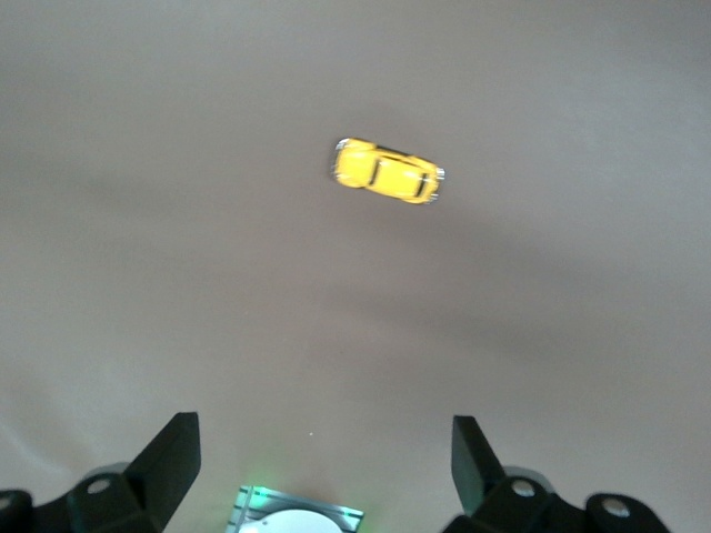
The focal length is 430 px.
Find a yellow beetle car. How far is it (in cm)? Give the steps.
Pixel: (388, 171)
Endpoints: (335, 157), (439, 187)
Size in the image = √((439 - 335)² + (187 - 157)²) = 108 px
Physical size ≈ 11.2 cm
Depth = focal length · physical size / size in the image = 430 · 11.2 / 108 = 44.6 cm
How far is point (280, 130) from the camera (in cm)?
44.0
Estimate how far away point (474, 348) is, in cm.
54.0
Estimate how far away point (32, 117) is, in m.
0.430
